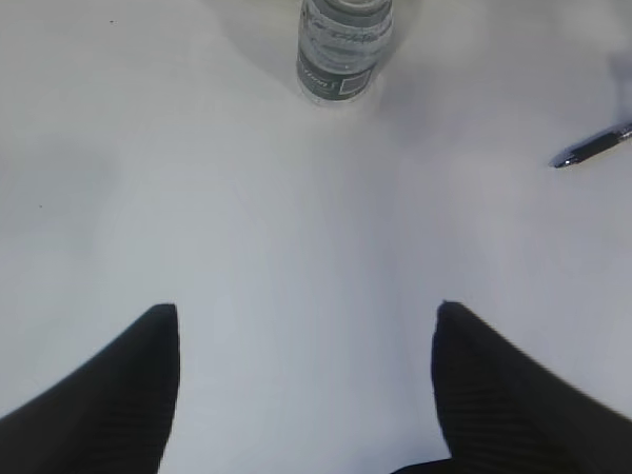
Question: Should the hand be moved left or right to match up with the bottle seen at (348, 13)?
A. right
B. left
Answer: A.

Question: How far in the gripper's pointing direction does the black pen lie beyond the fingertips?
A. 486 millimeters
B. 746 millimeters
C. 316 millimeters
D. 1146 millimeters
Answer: C.

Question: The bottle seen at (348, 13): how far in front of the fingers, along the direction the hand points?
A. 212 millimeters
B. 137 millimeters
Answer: A.

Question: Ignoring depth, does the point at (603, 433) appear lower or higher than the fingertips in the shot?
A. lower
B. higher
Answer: A.

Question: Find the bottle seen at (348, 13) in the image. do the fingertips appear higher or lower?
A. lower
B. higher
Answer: A.

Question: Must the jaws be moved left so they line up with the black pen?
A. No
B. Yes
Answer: A.

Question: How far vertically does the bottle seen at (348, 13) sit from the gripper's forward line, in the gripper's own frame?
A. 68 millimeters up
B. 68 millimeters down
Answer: A.

